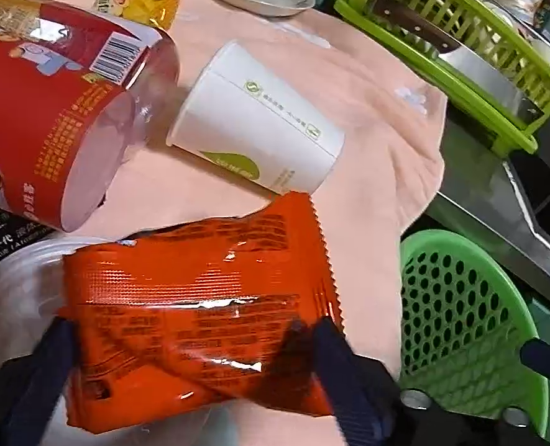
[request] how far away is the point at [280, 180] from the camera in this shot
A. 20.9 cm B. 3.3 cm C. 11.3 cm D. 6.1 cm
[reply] A.
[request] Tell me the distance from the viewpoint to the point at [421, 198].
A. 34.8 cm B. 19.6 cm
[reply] A.
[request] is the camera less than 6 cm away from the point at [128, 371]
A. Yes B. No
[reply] B.
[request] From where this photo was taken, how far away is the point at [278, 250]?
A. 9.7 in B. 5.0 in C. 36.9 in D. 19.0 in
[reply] B.
